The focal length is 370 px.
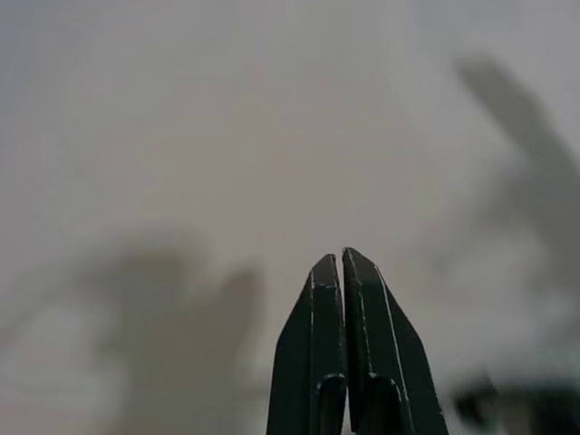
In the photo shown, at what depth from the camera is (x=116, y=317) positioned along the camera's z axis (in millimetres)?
208

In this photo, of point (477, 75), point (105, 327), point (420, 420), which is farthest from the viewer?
point (477, 75)

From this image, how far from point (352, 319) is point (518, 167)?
0.208 meters

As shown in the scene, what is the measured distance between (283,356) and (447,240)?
172 mm

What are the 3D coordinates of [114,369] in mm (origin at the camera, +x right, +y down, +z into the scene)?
(-99, 82, 201)

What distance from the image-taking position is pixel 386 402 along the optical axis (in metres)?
0.067

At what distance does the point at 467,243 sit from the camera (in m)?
0.217

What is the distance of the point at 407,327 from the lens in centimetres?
7.4

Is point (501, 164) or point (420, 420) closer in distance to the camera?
point (420, 420)

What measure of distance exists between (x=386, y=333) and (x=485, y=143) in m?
0.206

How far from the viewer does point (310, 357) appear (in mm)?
71

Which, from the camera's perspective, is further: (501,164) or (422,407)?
(501,164)

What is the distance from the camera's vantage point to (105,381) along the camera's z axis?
20.0cm

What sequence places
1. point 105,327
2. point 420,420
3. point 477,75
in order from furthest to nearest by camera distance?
point 477,75
point 105,327
point 420,420

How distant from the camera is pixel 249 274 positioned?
8.32 inches

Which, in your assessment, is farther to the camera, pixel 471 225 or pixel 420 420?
pixel 471 225

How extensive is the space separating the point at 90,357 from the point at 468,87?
0.946 feet

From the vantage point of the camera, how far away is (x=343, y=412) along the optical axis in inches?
2.75

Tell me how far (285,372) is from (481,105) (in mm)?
237

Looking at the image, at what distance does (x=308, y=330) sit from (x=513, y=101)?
242 millimetres

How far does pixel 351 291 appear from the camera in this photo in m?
0.083

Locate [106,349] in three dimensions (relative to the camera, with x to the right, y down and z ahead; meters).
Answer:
(-0.105, 0.072, 0.204)

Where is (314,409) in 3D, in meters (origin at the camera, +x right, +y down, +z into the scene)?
(0.004, 0.032, 0.062)
